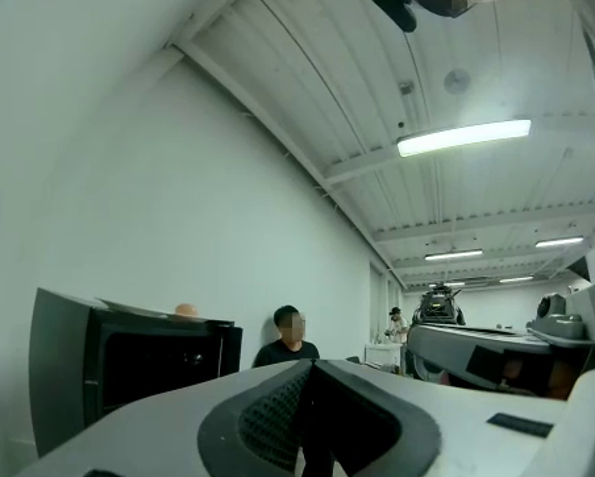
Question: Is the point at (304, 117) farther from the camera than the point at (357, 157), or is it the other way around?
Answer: The point at (357, 157).

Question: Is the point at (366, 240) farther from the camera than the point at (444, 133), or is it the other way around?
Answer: The point at (366, 240).

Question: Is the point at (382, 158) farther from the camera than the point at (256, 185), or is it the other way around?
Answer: The point at (382, 158).

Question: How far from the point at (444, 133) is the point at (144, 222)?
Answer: Around 2.05m.

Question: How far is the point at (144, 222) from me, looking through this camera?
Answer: Around 0.91m.

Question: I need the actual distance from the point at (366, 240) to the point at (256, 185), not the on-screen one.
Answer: Around 2.63m.

